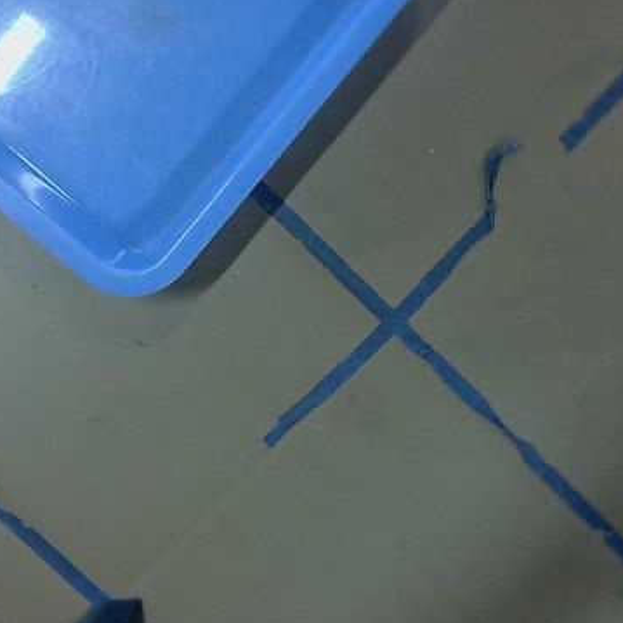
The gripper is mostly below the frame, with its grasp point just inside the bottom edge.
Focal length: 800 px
What lateral offset separates the tray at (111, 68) from the gripper's fingertips?
Answer:
About 5.1 inches left.
what's the forward distance to the tray from the fingertips along the tool axis
Answer:
11.6 inches from the fingertips.
Gripper vs the tray in the camera picture: move up or move down to point straight at it?
Answer:
Shift up.
